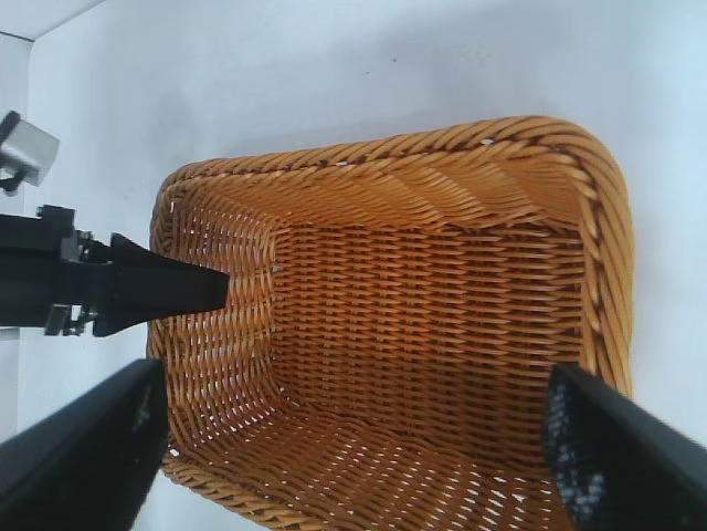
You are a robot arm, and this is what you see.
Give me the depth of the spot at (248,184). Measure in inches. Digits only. 12.3
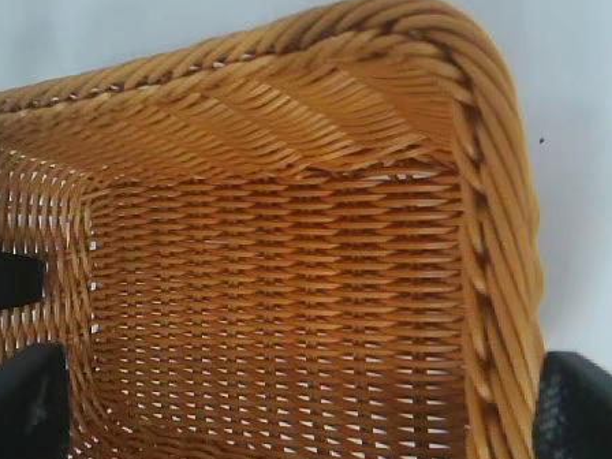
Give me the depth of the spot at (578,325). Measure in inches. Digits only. 10.7
